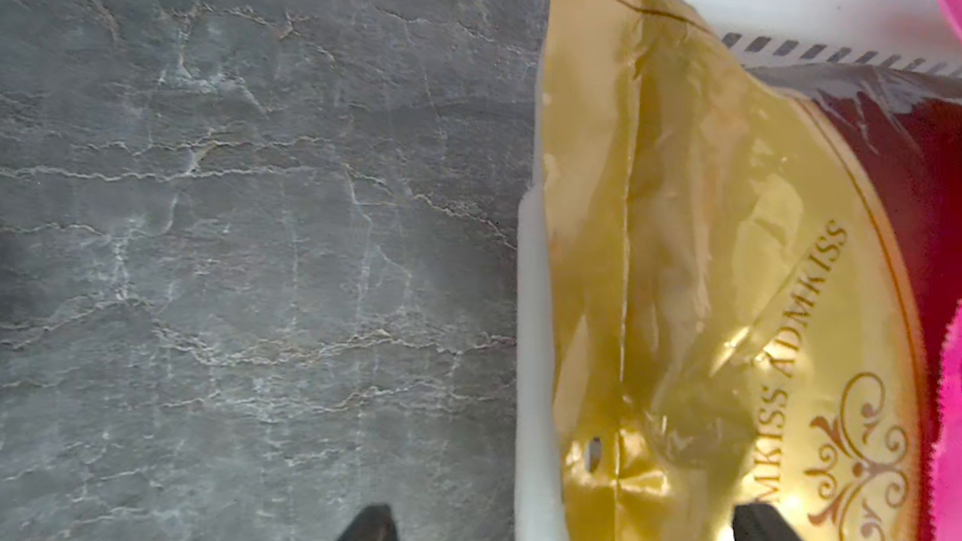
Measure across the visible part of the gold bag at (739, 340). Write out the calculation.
Physical size ~ 8.6 cm
Opposite edges: (556, 350), (918, 332)
Apparent size = sqrt((918 - 556)**2 + (350 - 332)**2) = 362 px
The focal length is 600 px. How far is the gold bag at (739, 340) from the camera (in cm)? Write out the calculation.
Depth = focal length * physical size / apparent size = 600 * 8.6 / 362 = 14.3 cm
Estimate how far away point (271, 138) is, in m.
0.222
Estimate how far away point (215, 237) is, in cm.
21.3
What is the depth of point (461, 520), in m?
0.227
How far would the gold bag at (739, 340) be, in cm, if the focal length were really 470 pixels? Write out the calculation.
Depth = focal length * physical size / apparent size = 470 * 8.6 / 362 = 11.2 cm
